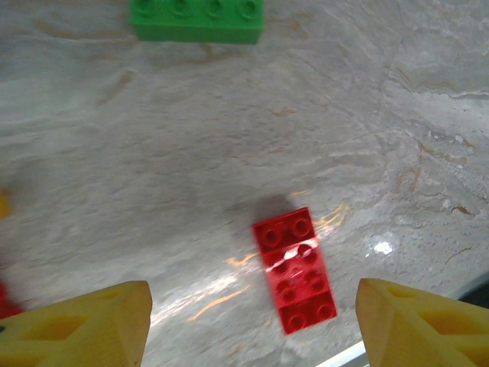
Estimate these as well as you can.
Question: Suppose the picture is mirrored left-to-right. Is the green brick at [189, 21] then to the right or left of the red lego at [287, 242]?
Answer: right

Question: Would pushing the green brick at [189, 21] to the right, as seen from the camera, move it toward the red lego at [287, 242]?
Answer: yes

